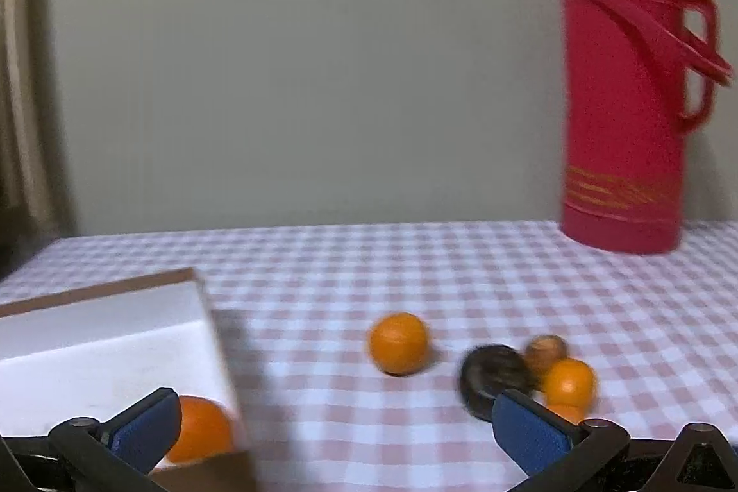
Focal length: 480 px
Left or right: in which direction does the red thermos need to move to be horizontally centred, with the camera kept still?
left
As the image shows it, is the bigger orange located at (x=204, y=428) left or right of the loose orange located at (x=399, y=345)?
left
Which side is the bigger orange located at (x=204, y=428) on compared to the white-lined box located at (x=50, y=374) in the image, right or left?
right
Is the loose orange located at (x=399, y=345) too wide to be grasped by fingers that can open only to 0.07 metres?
no
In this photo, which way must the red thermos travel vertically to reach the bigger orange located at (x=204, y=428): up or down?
down
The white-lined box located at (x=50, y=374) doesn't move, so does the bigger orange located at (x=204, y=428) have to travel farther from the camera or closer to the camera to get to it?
farther
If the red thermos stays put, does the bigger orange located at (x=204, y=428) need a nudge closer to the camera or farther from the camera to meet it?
farther
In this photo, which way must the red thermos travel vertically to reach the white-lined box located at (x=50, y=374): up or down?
down
